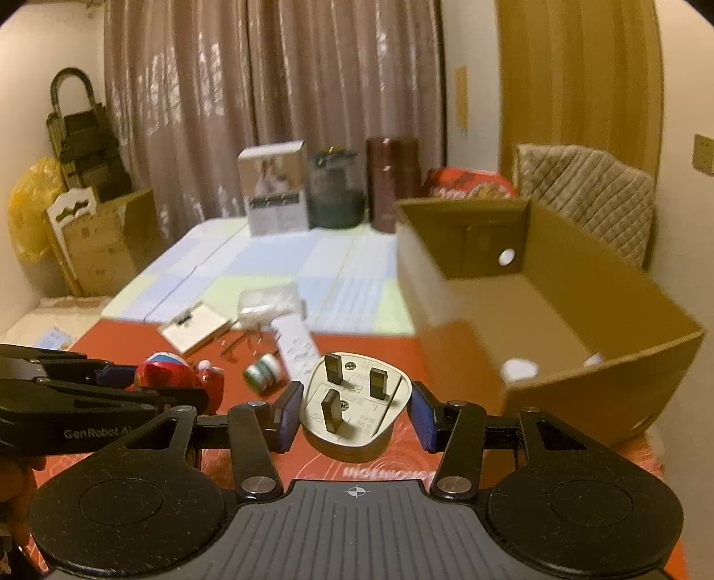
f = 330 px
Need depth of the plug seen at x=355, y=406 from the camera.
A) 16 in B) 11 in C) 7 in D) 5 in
D) 5 in
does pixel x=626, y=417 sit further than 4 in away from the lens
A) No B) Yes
B) Yes
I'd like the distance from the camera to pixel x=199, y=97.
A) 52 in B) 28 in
A) 52 in
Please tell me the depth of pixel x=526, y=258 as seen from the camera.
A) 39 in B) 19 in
B) 19 in
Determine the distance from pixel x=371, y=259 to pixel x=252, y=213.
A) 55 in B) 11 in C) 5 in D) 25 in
B) 11 in
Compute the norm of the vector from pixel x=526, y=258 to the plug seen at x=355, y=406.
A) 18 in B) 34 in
A) 18 in
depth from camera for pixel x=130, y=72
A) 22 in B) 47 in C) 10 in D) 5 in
B) 47 in
